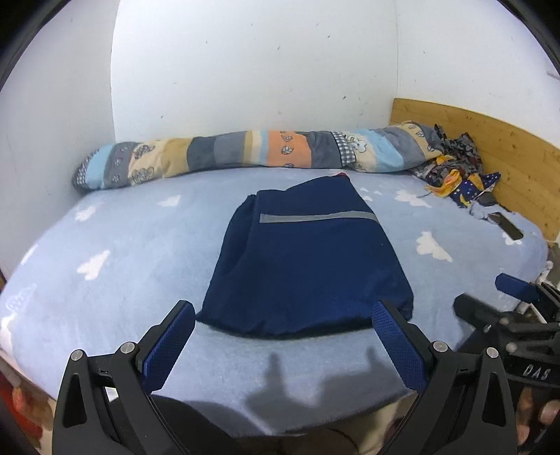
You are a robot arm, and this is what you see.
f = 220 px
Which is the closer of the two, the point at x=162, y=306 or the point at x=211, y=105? point at x=162, y=306
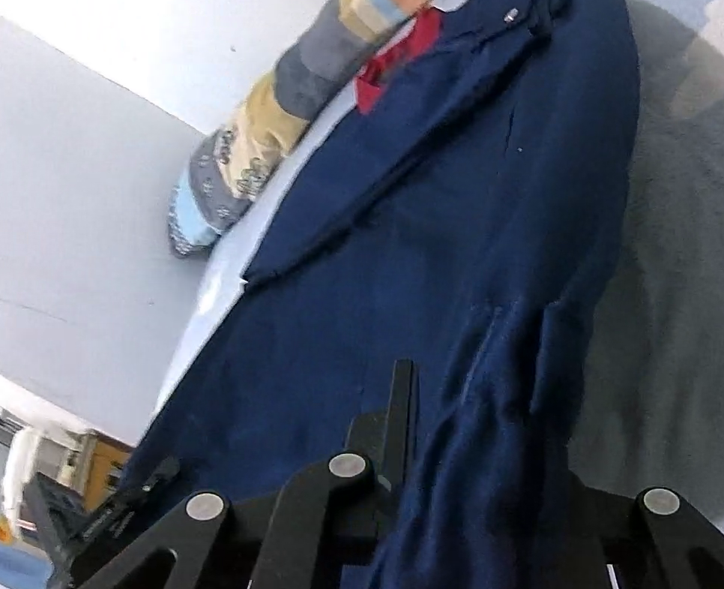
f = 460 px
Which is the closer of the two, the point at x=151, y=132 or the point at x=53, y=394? point at x=53, y=394
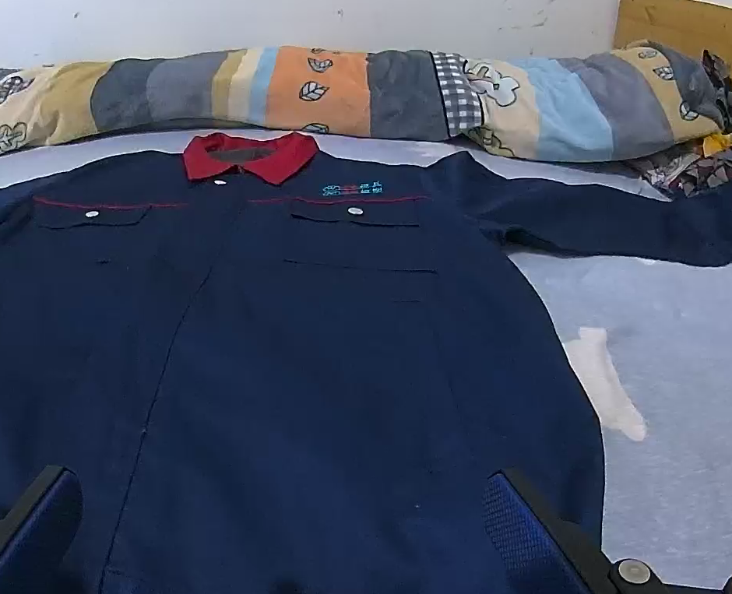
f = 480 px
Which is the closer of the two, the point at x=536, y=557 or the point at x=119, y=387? point at x=536, y=557
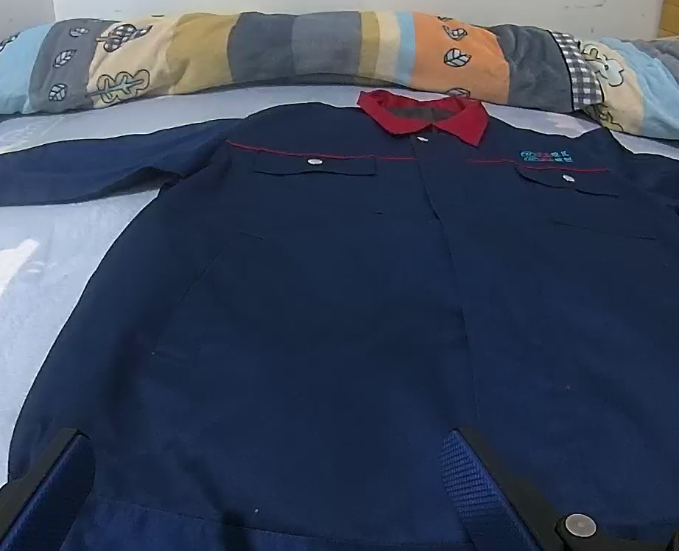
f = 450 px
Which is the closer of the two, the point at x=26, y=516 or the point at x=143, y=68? point at x=26, y=516
